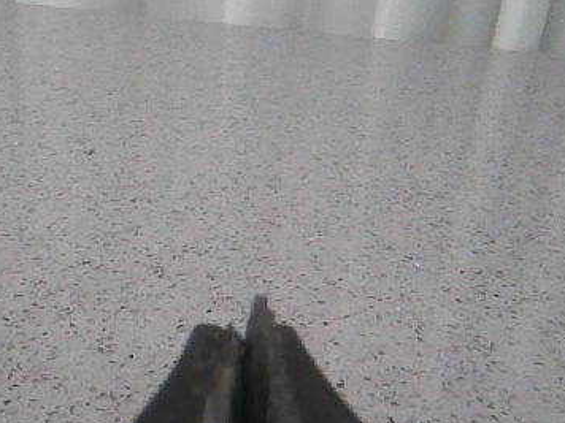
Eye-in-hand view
Question: Work out how far pixel (497, 319) is from the camera's viewpoint.
Answer: Maybe 28.8 cm.

Question: Tell me the distance from the viewpoint to pixel (500, 314).
Answer: The camera is 29.0 cm from pixel (500, 314).

Question: Between pixel (521, 409) and pixel (99, 278), which is nearer the lens?
Answer: pixel (521, 409)

Question: Report the depth value at pixel (291, 154).
Answer: 41.4 cm, roughly.

Question: Compute the depth of pixel (129, 159) in camera coordinates.
Answer: Close to 38.5 cm.

Question: Can you tell how far pixel (7, 306) is from the camera?
Answer: 25.9 cm.

Question: I need the actual distance from pixel (521, 409) to pixel (129, 159), not the on-screen one.
Answer: That's roughly 22.4 cm.

